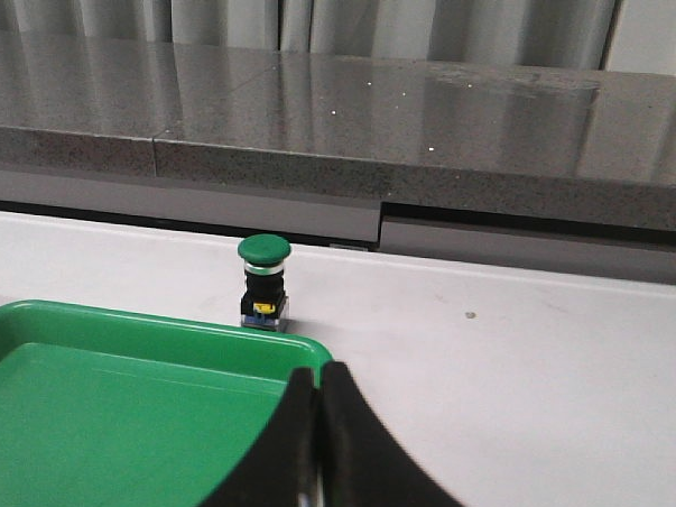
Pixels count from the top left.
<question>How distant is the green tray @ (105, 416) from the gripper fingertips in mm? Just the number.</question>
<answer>274</answer>
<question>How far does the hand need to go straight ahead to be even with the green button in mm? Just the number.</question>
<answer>264</answer>
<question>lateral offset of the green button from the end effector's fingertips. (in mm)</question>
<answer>40 left</answer>
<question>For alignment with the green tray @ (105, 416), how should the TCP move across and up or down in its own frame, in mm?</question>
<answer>134 left, 144 down</answer>
